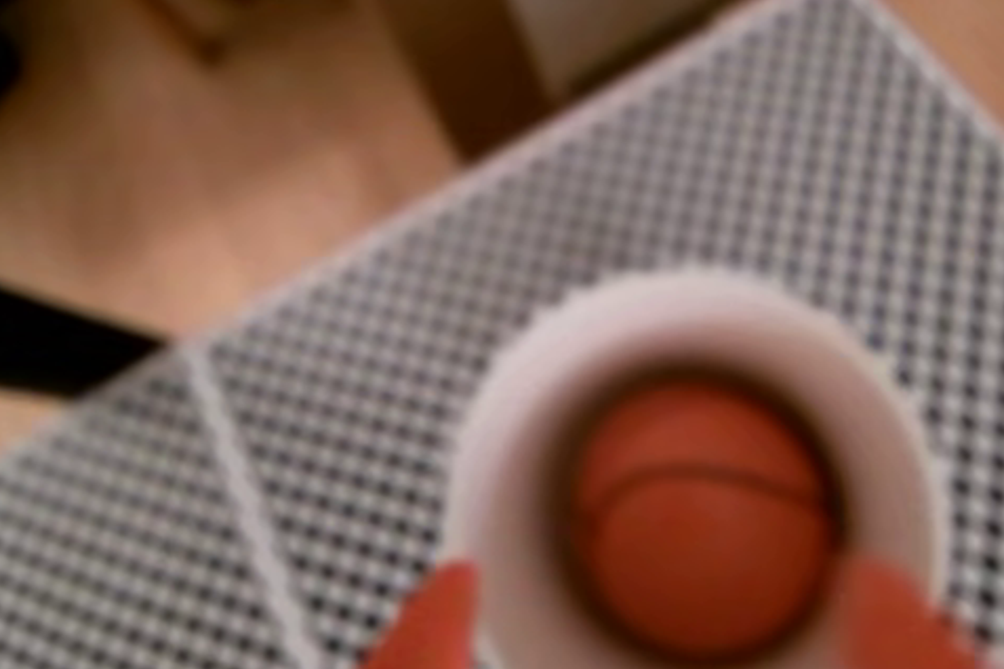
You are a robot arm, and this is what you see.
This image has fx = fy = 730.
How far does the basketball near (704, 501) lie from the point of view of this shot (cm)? Somewhere near 16.2 centimetres.
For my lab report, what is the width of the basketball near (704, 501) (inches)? Around 2.3 inches, I'd say.
